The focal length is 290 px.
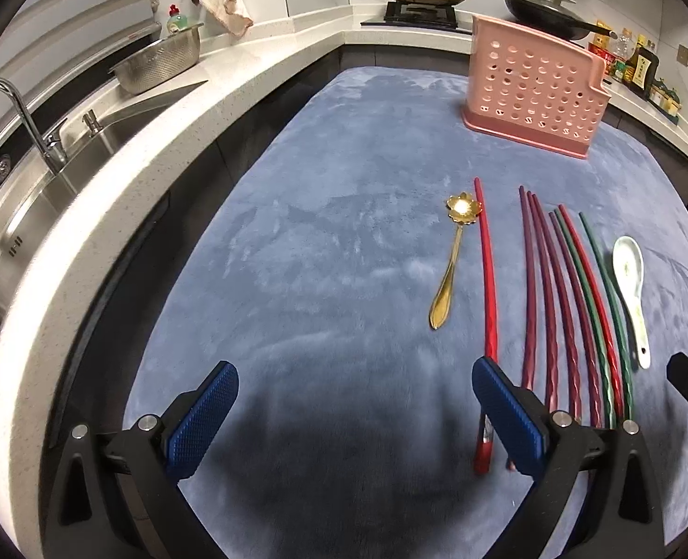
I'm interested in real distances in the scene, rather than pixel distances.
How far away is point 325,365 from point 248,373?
5.1cm

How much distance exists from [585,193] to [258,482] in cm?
39.8

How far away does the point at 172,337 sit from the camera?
189 millimetres

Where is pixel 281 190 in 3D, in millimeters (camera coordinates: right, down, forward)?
(-59, -84, 257)

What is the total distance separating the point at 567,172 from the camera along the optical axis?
0.244 meters

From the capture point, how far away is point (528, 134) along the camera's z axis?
0.866ft

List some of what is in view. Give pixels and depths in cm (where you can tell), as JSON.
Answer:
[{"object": "blue-grey cloth", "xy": [333, 234], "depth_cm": 22.1}, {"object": "pink perforated utensil holder", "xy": [532, 85], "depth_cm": 20.9}, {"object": "steel sink", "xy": [30, 197]}, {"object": "white counter", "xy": [165, 128], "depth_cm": 25.0}, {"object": "white ceramic spoon", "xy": [631, 291]}, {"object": "gold flower-bowl spoon", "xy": [452, 263], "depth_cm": 19.7}]

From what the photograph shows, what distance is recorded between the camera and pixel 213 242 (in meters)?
0.233

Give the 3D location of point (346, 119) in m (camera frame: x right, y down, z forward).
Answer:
(0.001, -0.199, 0.318)

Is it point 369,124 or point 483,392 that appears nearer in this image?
point 483,392

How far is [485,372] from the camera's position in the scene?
0.097 metres

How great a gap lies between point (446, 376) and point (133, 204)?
288mm

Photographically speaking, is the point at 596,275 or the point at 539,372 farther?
the point at 596,275

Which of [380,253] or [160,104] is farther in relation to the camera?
[160,104]

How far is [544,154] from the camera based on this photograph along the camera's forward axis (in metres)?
0.262

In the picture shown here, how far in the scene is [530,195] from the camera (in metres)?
0.223

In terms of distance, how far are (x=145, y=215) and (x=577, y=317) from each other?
381mm

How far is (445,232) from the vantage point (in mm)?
211
